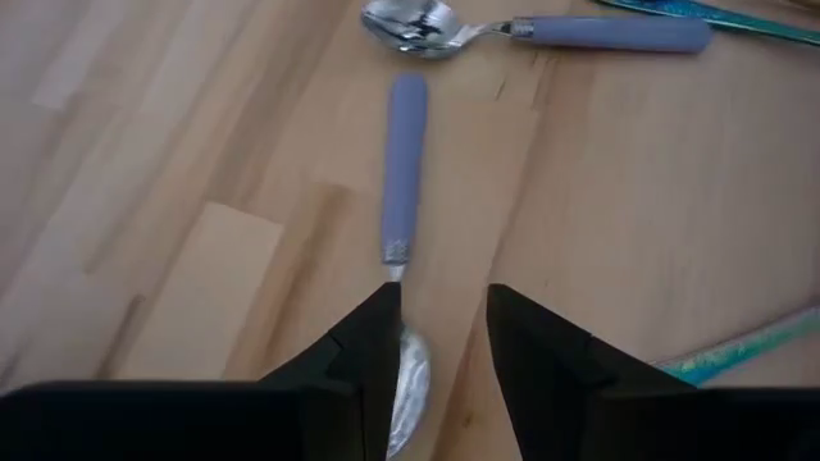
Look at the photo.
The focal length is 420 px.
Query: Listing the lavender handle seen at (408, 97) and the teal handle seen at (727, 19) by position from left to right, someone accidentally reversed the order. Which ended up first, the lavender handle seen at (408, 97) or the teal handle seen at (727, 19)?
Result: the teal handle
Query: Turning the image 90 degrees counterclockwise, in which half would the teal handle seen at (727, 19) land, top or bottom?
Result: top
